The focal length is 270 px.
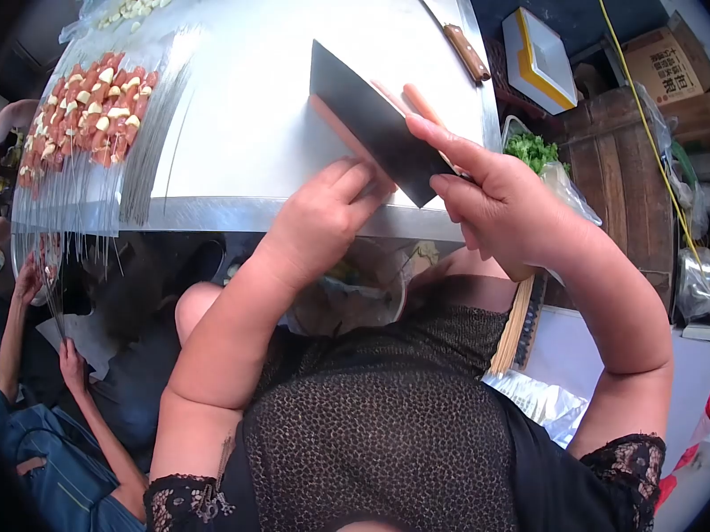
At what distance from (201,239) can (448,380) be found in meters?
0.772

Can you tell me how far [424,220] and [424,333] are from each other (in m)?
0.233

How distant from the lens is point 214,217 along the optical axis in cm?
26.5

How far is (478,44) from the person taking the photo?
32.8cm

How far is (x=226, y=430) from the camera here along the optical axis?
0.208 metres

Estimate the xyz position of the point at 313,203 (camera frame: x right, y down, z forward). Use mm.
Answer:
(-37, -54, 229)

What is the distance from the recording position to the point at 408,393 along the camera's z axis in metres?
0.228

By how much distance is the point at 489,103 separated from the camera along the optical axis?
1.094ft

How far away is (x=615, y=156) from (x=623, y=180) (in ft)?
0.294

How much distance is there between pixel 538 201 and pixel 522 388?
85.2cm

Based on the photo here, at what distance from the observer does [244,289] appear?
236mm

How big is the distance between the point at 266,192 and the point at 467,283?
0.354 metres

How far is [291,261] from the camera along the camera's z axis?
23.8 cm

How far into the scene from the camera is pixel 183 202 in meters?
0.257

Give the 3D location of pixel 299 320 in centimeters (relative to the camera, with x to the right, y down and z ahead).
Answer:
(-11.4, 11.3, 54.6)

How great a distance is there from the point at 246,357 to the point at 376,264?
0.460 m

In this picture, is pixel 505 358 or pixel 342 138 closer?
pixel 342 138

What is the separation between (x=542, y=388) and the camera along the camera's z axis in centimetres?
66.8

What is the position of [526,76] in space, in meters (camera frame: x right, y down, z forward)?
(0.504, -0.566, 0.543)
